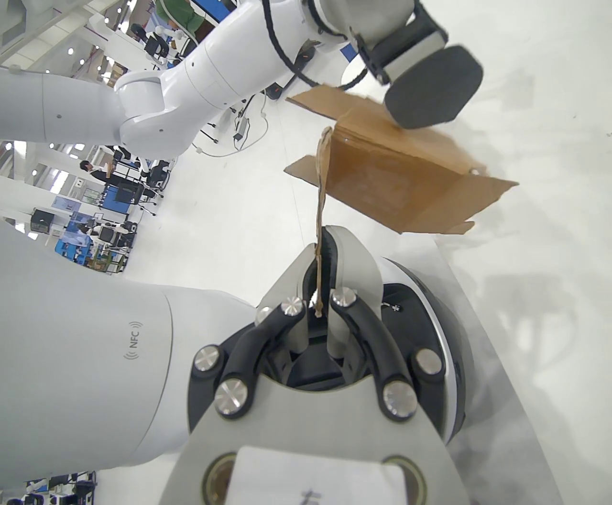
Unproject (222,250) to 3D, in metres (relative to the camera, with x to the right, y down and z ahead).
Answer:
(-0.766, 0.107, 1.937)

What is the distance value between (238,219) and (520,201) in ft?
6.227

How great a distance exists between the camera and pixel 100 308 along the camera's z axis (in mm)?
218

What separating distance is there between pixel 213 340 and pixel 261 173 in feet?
5.984

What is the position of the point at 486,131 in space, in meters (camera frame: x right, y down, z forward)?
(0.224, -0.136, 0.292)

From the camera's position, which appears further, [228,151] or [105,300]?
[228,151]

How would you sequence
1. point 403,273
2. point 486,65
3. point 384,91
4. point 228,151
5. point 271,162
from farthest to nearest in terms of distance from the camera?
point 228,151 > point 271,162 > point 403,273 > point 384,91 > point 486,65

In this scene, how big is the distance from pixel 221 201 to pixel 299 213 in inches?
45.13

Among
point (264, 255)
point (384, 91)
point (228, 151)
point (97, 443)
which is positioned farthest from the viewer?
point (228, 151)

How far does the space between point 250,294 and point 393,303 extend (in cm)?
111.6

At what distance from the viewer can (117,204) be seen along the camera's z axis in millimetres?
3799

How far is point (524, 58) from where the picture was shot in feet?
0.923

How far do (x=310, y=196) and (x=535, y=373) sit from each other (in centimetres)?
136.1

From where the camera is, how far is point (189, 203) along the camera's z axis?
2.817 meters

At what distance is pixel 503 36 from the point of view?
30.8cm

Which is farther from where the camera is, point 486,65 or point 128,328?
point 486,65

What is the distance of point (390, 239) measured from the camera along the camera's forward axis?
101.2cm

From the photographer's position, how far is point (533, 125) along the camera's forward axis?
258 mm

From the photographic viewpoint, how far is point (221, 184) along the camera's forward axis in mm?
2370

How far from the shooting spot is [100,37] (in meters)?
3.553

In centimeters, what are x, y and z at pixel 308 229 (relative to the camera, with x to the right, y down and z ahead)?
(-2.3, -5.2, 139.4)

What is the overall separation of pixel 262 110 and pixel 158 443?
268.5 cm

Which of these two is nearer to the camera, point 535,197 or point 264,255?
point 535,197
